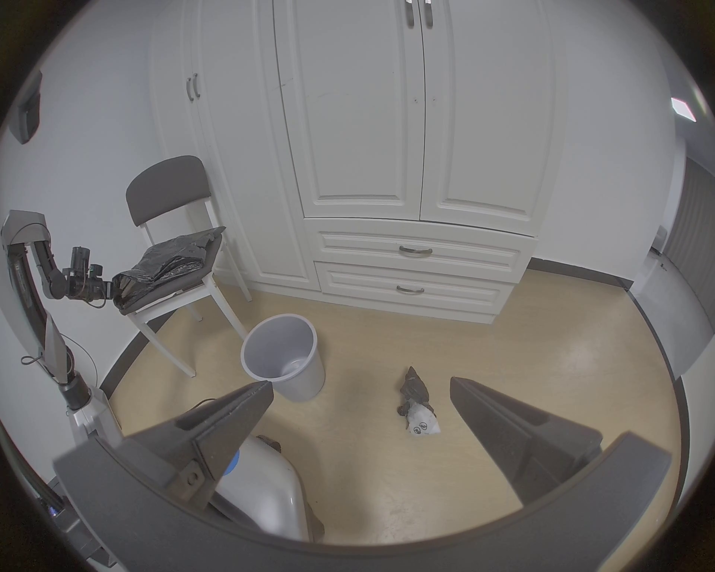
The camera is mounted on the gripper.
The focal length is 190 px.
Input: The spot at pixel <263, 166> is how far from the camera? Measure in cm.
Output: I'd estimate 56.2 centimetres.
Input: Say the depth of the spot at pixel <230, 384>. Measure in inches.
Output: Maybe 25.1 inches.
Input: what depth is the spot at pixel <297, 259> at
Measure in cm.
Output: It's 80.8 centimetres away.
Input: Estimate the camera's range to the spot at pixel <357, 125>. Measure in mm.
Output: About 429 millimetres.
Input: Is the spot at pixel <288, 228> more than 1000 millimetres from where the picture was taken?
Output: nope
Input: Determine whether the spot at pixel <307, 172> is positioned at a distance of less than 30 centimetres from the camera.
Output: nope
